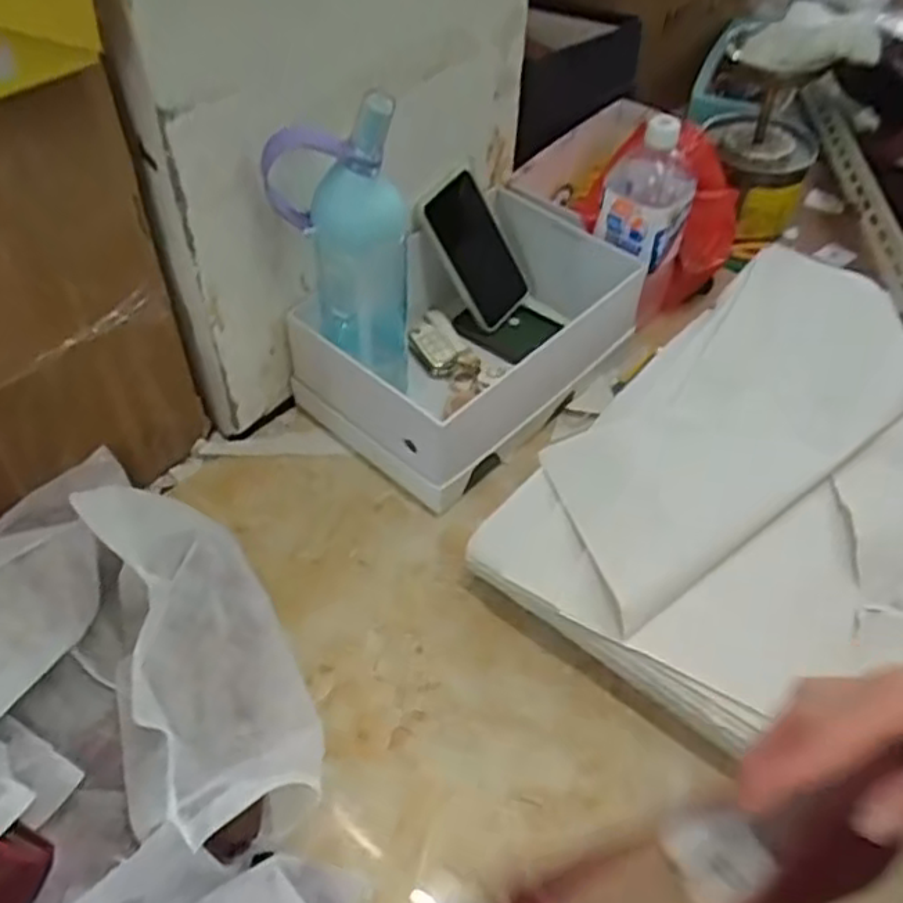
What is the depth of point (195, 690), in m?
0.52
